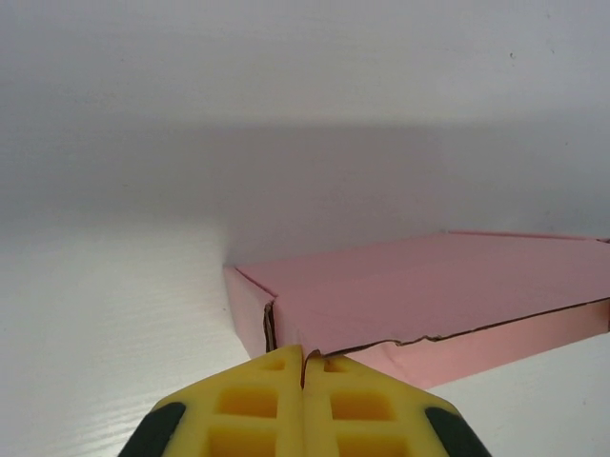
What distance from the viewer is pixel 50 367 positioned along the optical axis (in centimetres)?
17.7

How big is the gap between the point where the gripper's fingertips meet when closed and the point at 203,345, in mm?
124

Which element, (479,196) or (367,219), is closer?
(367,219)

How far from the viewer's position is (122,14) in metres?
0.193

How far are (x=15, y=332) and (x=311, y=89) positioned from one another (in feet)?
0.656

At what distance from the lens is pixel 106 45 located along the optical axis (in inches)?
7.48

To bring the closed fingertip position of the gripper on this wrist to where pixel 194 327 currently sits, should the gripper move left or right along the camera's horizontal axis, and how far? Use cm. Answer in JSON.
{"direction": "left", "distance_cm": 5.9}

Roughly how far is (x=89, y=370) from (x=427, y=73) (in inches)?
10.57

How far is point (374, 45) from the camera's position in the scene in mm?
240

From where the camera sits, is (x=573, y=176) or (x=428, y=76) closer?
(x=428, y=76)

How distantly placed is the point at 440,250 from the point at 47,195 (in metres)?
0.196

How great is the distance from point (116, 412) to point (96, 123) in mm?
146

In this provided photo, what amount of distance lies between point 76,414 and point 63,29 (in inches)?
7.47

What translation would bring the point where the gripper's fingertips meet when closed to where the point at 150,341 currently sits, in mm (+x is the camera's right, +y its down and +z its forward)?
(-80, 24, 99)

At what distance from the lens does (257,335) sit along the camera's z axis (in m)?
0.151

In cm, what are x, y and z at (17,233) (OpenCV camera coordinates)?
(-13.4, 0.2, 17.5)

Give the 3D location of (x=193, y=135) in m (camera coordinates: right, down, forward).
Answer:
(-0.059, -0.050, 0.202)

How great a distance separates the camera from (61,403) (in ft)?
0.585

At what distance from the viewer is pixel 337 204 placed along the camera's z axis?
22.8 cm

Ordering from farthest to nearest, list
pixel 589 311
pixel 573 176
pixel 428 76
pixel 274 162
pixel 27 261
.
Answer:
pixel 573 176
pixel 428 76
pixel 274 162
pixel 27 261
pixel 589 311

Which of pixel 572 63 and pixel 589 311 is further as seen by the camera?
pixel 572 63

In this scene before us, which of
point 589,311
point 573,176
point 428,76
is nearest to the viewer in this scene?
point 589,311

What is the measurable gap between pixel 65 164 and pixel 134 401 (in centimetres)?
12.4

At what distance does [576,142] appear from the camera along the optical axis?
0.296 m

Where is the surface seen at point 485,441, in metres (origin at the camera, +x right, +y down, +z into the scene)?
(0.128, 0.149, 0.258)

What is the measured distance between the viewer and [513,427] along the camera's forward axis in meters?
0.266

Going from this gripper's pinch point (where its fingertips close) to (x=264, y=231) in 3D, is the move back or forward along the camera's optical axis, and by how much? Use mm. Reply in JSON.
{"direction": "forward", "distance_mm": 120}
